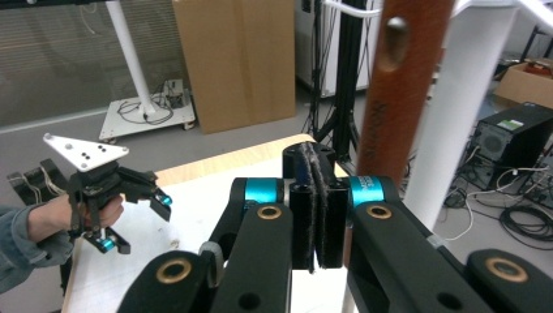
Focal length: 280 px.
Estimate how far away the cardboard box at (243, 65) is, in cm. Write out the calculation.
Real size ~ 72.8 cm
Edges: (186, 67), (293, 65)
Apparent size = sqrt((293 - 186)**2 + (67 - 65)**2) = 107 px
Distance from the camera = focal length * real size / apparent size = 280 * 72.8 / 107 = 190.5 cm
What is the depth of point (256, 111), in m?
2.11
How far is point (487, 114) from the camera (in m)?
2.11
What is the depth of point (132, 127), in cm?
203.6
